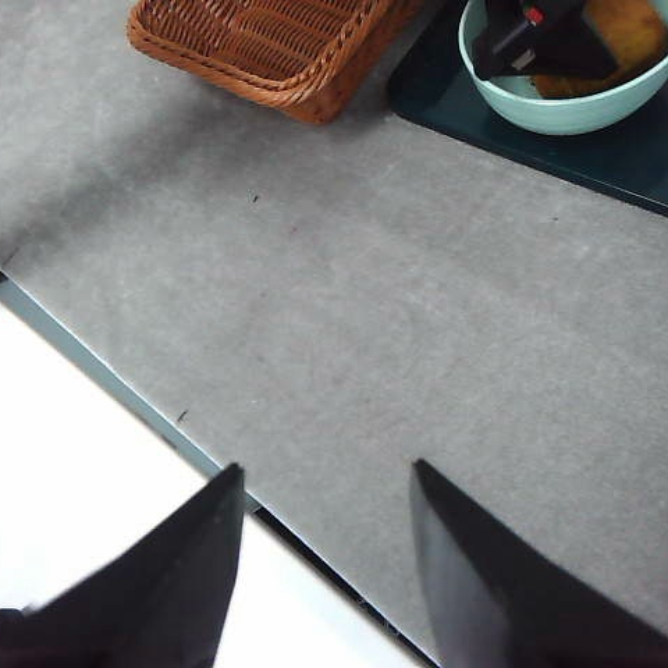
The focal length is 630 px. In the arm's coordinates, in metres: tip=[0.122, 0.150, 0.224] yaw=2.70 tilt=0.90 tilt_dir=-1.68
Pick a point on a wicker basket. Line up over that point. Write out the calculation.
Wicker basket: pixel (295, 56)
Where the gripper would land: (490, 581)
Gap right in the image: about -0.096 m
Gap up in the image: about 0.360 m
Image right, in the arm's axes = (cos(yaw), sin(yaw)) = (cos(2.70), sin(2.70)) = (-0.904, 0.427)
Image up, in the arm's axes = (-sin(yaw), cos(yaw)) = (-0.427, -0.904)
Move = gap right * image right + gap up * image up = -0.096 * (-0.904, 0.427) + 0.360 * (-0.427, -0.904) = (-0.067, -0.366) m
Target = tip + move = (0.122, 0.150) + (-0.067, -0.366) = (0.055, -0.216) m
Distance to move = sqrt((-0.067)^2 + (-0.366)^2) = 0.372 m
Already lined up (within 0.02 m)? 0.372 >= 0.02, so no
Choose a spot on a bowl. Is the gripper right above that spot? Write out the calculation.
Bowl: pixel (512, 96)
Where the gripper would land: (490, 581)
Gap right in the image: about 0.047 m
Gap up in the image: about 0.228 m
Image right, in the arm's axes = (cos(yaw), sin(yaw)) = (cos(2.70), sin(2.70)) = (-0.904, 0.427)
Image up, in the arm's axes = (-sin(yaw), cos(yaw)) = (-0.427, -0.904)
Move = gap right * image right + gap up * image up = 0.047 * (-0.904, 0.427) + 0.228 * (-0.427, -0.904) = (-0.140, -0.186) m
Target = tip + move = (0.122, 0.150) + (-0.140, -0.186) = (-0.018, -0.036) m
Distance to move = sqrt((-0.140)^2 + (-0.186)^2) = 0.233 m
Lined up (within 0.02 m)? 0.233 >= 0.02, so no
